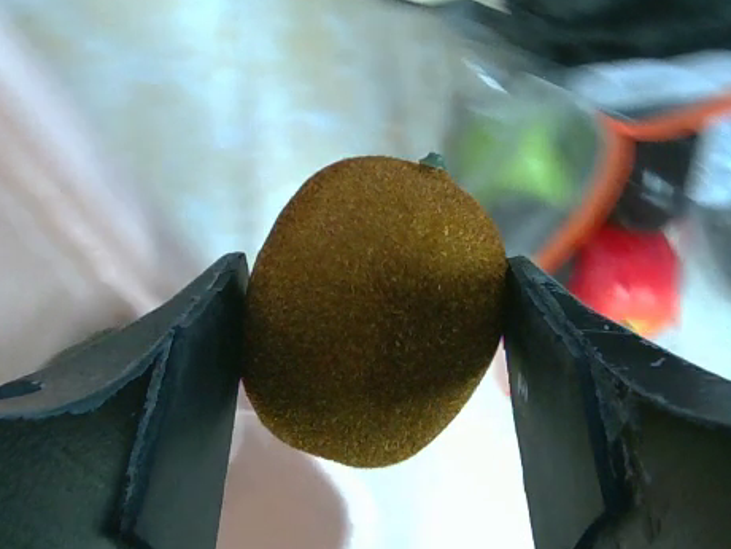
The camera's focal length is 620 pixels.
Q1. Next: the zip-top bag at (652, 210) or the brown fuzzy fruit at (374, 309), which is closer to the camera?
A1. The brown fuzzy fruit

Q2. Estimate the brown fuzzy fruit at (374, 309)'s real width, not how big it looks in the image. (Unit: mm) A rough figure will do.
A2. 55 mm

